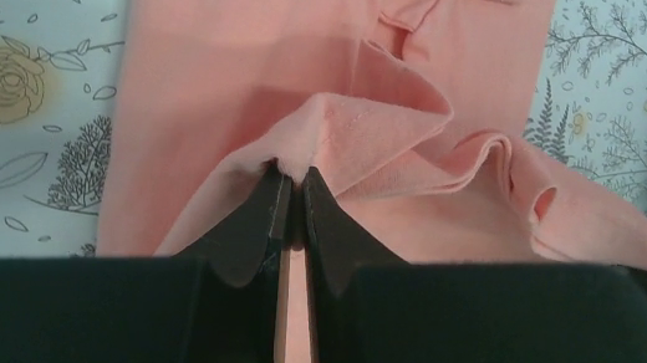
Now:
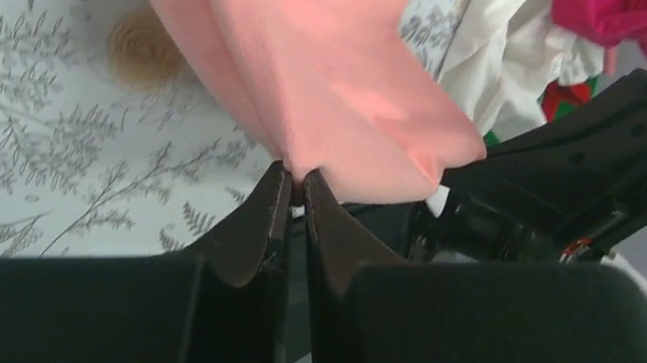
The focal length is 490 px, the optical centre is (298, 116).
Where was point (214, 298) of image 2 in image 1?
on the gripper
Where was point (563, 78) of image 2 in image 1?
out of view
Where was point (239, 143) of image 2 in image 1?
out of view
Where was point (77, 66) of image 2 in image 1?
out of view
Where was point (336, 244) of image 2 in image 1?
on the gripper
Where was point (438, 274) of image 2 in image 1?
on the gripper
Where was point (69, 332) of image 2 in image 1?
on the gripper
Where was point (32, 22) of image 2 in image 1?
out of view
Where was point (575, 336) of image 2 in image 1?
on the gripper
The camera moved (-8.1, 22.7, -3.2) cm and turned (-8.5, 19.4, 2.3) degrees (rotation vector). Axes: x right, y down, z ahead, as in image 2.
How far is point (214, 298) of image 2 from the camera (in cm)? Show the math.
In image 1: it moves with the camera, so can't triangulate
Estimated depth ≈ 4.2 cm
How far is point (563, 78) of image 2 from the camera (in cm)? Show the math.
In image 1: out of view, so can't triangulate
Estimated depth ≈ 53.0 cm
